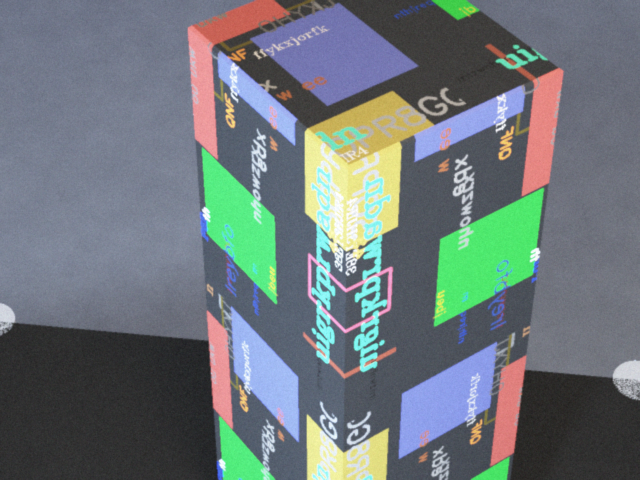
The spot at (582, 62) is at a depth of 2.55 m.
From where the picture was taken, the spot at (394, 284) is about 0.40 m away.
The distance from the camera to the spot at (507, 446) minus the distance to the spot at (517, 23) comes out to -2.15 m.
